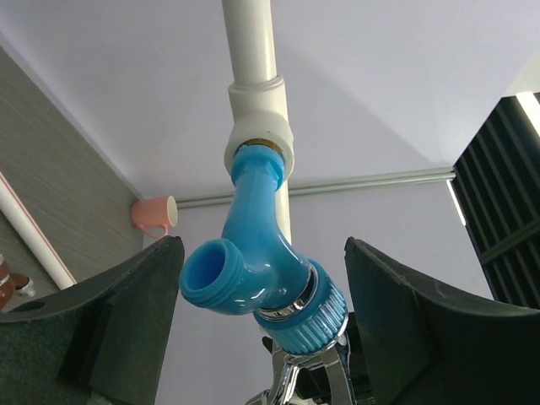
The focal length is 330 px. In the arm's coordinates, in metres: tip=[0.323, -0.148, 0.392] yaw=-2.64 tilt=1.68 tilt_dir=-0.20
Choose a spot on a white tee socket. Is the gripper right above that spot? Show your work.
White tee socket: pixel (260, 118)
Spot straight below the gripper: left of the picture
Offset right in the picture: about -0.065 m, after correcting for the viewing angle (in raw pixels, the point is right of the landing spot)
Offset up in the picture: about 0.033 m
Picture right, in the arm's axes = (cos(yaw), sin(yaw)) = (cos(-2.64), sin(-2.64)) = (-0.877, -0.481)
Picture up, in the arm's axes = (-sin(yaw), cos(yaw)) = (0.481, -0.877)
Move = offset right * picture right + offset up * picture up = -0.065 * (-0.877, -0.481) + 0.033 * (0.481, -0.877) = (0.073, 0.002) m
Target = tip + move = (0.323, -0.148) + (0.073, 0.002) = (0.396, -0.146) m
Distance to move = sqrt(0.073^2 + 0.002^2) = 0.073 m
Lined up (within 0.02 m)? 0.073 >= 0.02, so no
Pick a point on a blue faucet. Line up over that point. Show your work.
Blue faucet: pixel (253, 270)
Spot straight below the gripper: left of the picture
Offset right in the picture: about 0.002 m
Offset up in the picture: about -0.041 m
Picture right, in the arm's axes = (cos(yaw), sin(yaw)) = (cos(-2.64), sin(-2.64)) = (-0.877, -0.481)
Picture up, in the arm's axes = (-sin(yaw), cos(yaw)) = (0.481, -0.877)
Move = offset right * picture right + offset up * picture up = 0.002 * (-0.877, -0.481) + (-0.041) * (0.481, -0.877) = (-0.021, 0.035) m
Target = tip + move = (0.323, -0.148) + (-0.021, 0.035) = (0.302, -0.113) m
Distance to move = sqrt((-0.021)^2 + 0.035^2) = 0.041 m
Lined up before moving (within 0.02 m)? 0.041 >= 0.02, so no
